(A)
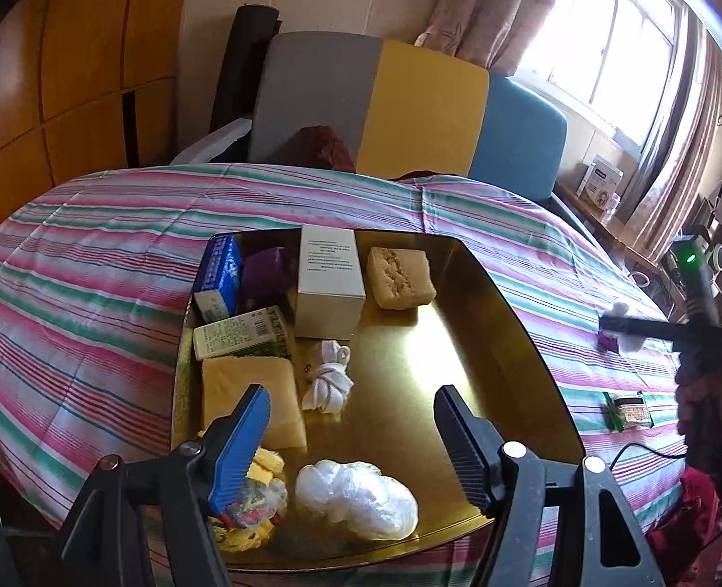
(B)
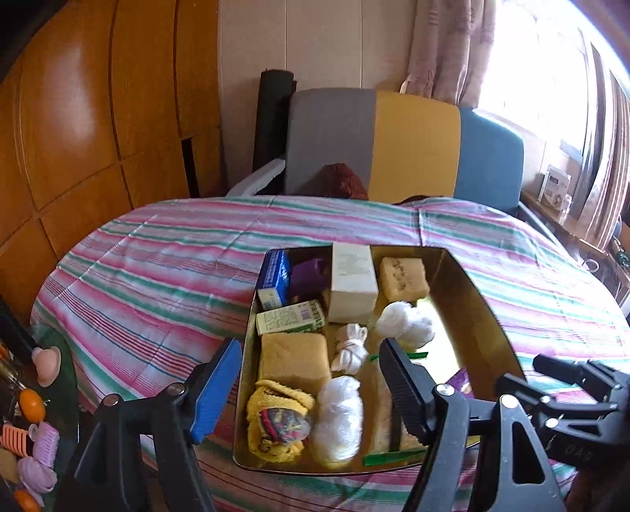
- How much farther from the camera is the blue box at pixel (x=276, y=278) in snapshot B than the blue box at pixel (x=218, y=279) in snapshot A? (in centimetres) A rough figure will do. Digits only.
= 6
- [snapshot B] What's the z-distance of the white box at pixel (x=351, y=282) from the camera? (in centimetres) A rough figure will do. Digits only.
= 26
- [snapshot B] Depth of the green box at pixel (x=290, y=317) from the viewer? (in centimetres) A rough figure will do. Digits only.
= 26
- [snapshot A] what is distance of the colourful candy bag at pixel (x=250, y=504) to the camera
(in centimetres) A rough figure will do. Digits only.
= 11
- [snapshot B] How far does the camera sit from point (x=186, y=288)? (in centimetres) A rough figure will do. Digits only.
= 35
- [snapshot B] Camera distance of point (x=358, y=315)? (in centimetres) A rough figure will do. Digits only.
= 27
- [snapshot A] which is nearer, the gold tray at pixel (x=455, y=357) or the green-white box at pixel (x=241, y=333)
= green-white box
